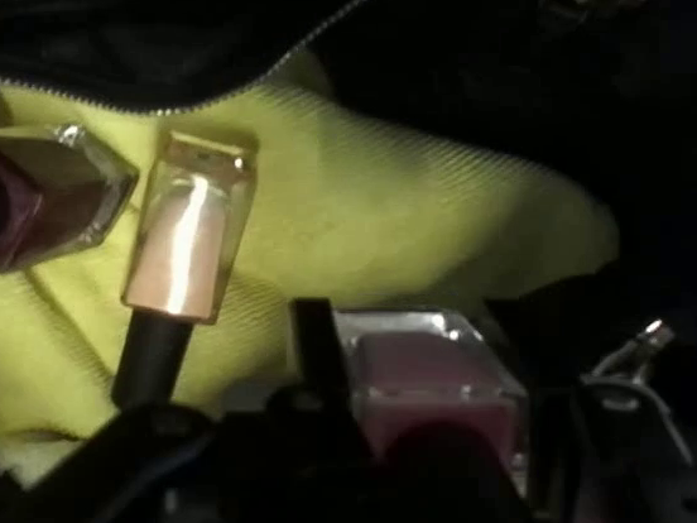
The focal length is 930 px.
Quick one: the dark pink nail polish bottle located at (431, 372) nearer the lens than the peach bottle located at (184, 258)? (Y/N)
Y

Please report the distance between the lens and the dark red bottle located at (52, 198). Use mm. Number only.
216

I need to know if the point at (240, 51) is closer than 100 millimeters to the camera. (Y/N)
N

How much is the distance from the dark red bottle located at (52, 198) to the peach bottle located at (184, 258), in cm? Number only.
3.8

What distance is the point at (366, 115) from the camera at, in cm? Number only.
24.7

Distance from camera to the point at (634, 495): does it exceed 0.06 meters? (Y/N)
Y

